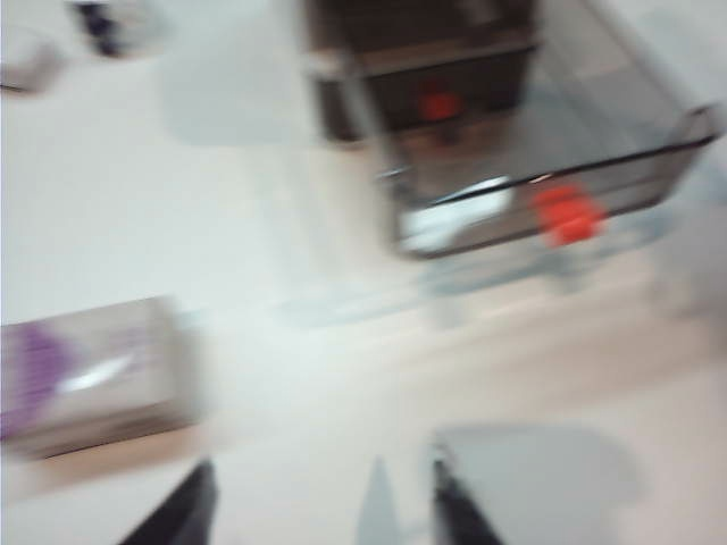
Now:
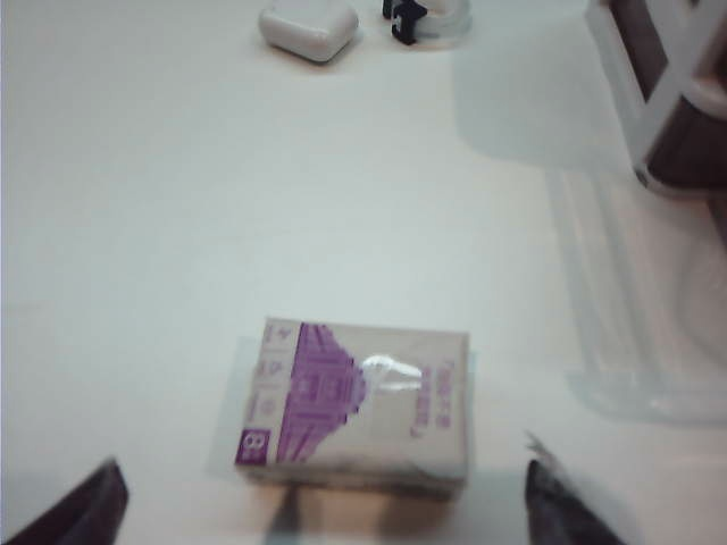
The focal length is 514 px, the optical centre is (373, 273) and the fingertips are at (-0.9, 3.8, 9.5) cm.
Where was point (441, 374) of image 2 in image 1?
[126, 333]
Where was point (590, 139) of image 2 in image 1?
[279, 114]
